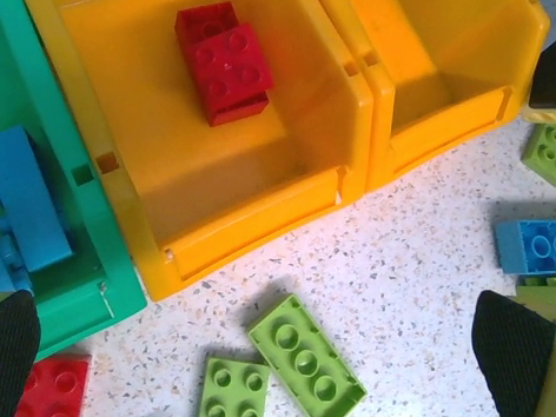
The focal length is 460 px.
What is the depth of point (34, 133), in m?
0.24
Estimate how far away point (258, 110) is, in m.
0.26
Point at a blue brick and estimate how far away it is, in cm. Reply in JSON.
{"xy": [541, 247], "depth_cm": 27.5}
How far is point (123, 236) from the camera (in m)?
0.17
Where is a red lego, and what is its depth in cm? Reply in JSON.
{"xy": [50, 409], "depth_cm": 19.5}
